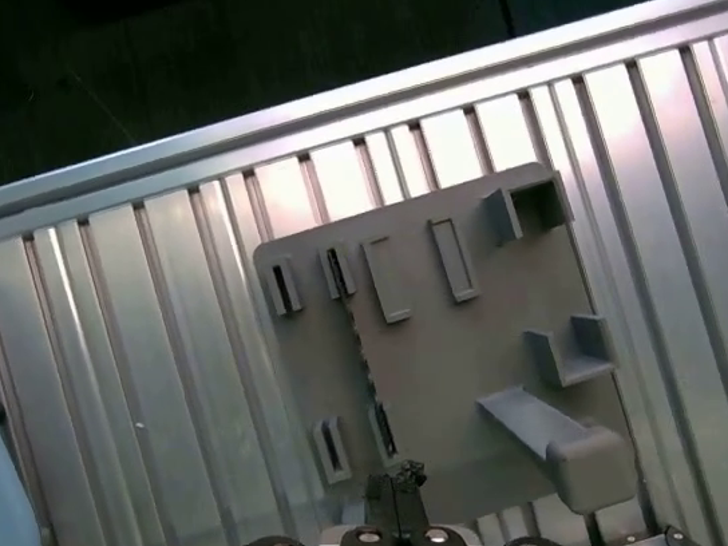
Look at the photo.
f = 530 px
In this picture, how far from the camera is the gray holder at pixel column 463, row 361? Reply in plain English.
Roughly 13.9 in from the viewpoint.
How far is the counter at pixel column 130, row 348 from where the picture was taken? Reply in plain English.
14.0 in or so.
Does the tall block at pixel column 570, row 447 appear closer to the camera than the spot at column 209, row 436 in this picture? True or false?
True
